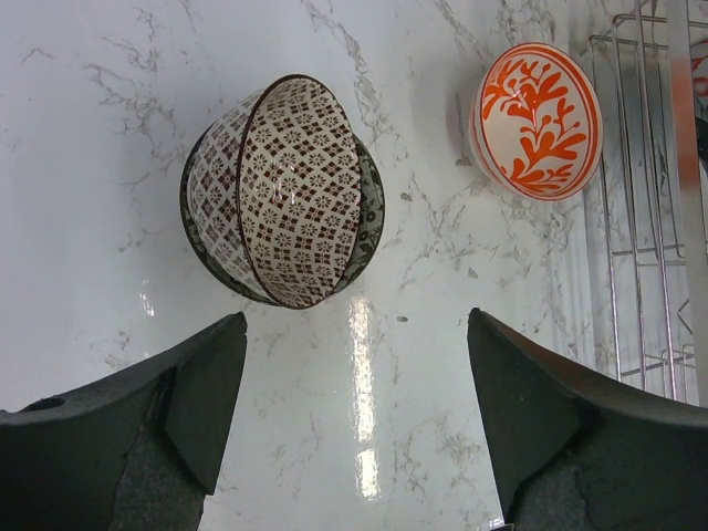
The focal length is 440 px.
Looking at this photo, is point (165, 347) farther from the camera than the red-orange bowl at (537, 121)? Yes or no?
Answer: No
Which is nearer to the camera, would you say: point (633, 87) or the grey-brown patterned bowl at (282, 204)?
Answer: grey-brown patterned bowl at (282, 204)
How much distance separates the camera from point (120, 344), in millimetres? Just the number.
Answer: 265
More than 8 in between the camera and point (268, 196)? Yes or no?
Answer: Yes
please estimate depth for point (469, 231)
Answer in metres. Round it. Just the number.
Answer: 0.36
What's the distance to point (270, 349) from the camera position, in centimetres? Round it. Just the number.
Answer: 30
